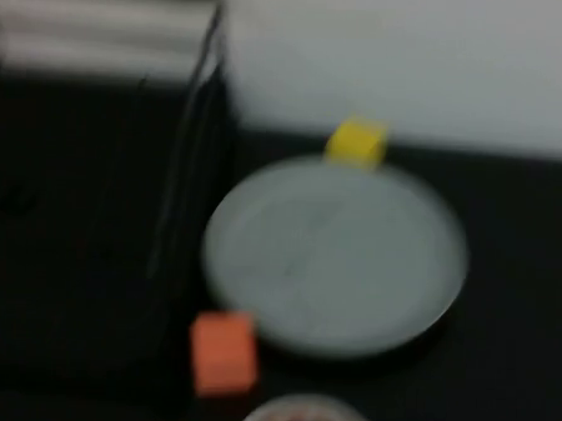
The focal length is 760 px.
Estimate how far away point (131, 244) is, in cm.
58.3
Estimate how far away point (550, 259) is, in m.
0.64
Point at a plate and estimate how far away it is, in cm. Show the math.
Location: (335, 257)
Edges: (205, 234), (465, 281)
Size in pixels = sqrt((465 - 205)^2 + (281 - 234)^2) = 264 px
Real size ≈ 20.9 cm
Depth = focal length * real size / size in pixels = 760 * 20.9 / 264 = 60.2 cm
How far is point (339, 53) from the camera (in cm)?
68.8
